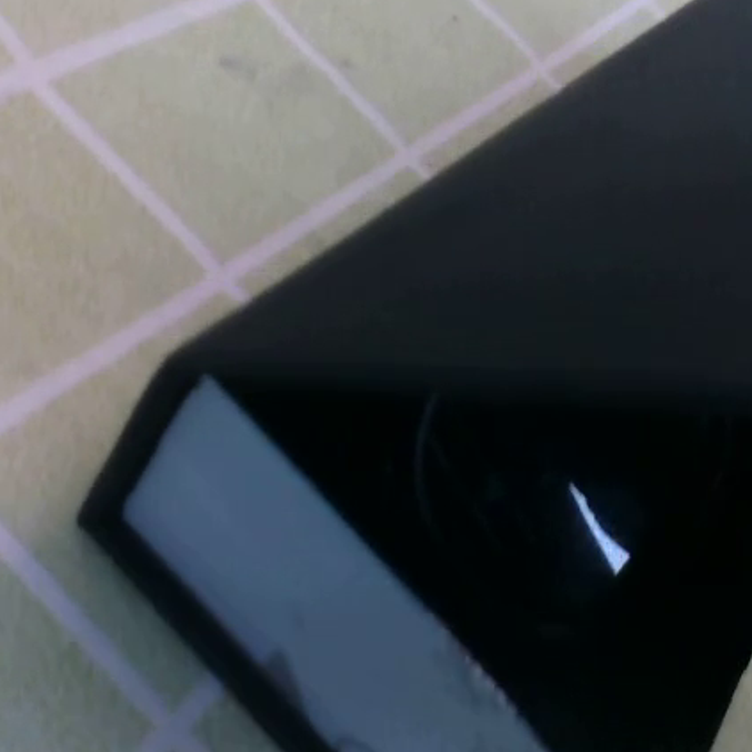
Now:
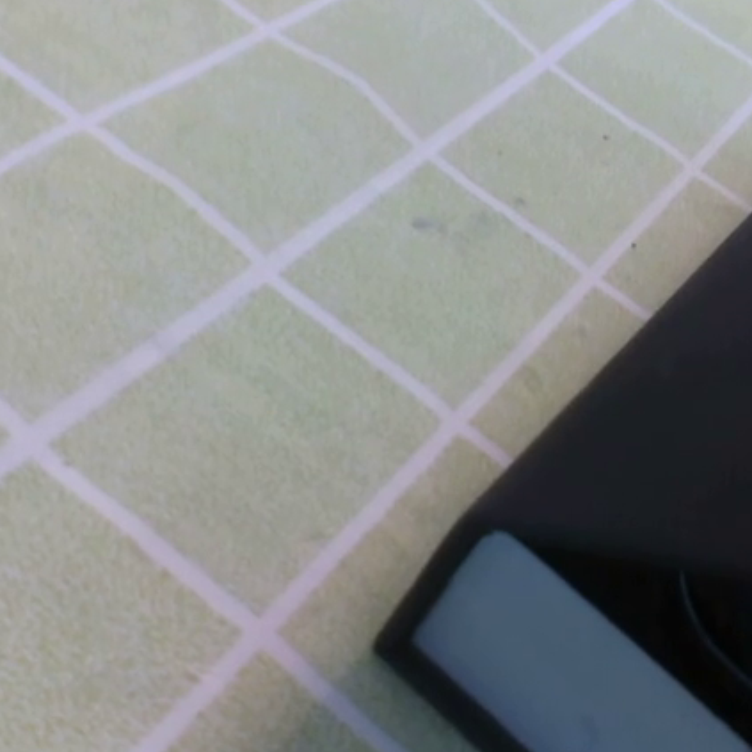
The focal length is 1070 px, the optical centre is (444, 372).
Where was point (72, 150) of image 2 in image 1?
out of view
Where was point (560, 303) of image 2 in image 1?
[368, 177]
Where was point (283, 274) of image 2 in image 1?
[53, 83]
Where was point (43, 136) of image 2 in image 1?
out of view
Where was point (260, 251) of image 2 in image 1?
[30, 52]
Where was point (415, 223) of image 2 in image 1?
[221, 60]
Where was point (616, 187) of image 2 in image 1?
[455, 71]
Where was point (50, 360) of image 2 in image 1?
out of view
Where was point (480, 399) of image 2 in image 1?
[255, 259]
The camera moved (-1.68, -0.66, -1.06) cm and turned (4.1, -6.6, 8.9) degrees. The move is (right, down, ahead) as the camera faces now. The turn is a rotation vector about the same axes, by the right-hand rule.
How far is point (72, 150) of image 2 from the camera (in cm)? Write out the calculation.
In image 1: out of view, so can't triangulate
Depth by eye ~ 17.4 cm
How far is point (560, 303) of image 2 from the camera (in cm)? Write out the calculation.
In image 1: (368, 177)
Lens distortion: small
Without the rotation = (368, 177) rotated by (-4.1, 6.6, -8.9) degrees = (468, 260)
Parallax in x = 468 - 560 = -92 px
Pixels from centre = 468 - 444 = 24 px
Depth = (focal length * move right - pixels from centre * move ahead) / parallax = (1070 * (-1.68) - 24 * (-1.06)) / (-92) = (-1797.6 - (-25.44)) / (-92) = -1772.16 / (-92) = 19.3 cm
